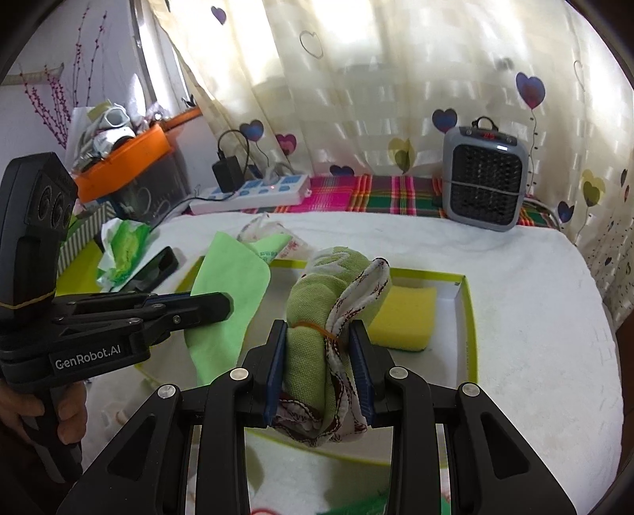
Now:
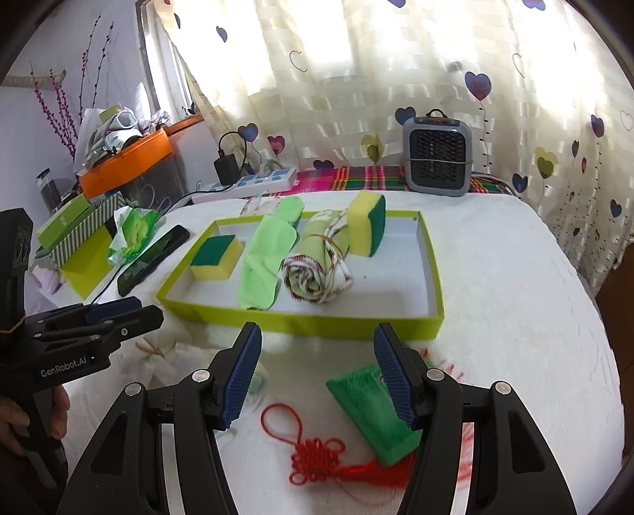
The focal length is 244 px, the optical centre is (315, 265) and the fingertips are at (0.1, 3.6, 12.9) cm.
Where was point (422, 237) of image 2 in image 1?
[463, 308]
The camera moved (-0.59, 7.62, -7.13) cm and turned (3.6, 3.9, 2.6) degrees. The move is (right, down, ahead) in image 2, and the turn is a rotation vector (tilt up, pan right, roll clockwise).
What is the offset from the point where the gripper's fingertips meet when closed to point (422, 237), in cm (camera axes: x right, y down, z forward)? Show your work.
In image 1: (463, 308)
Lens distortion: too large to triangulate
Depth by eye ≈ 24.3 cm
Right of the camera ≈ 11.6 cm
Down from the camera ≈ -3.1 cm
From the fingertips = (right, down, depth) − fingertips = (11.6, -3.1, 24.3) − (0.1, 3.6, 12.9) = (11.5, -6.7, 11.4) cm
If I closed now, would that point be between the fingertips? no
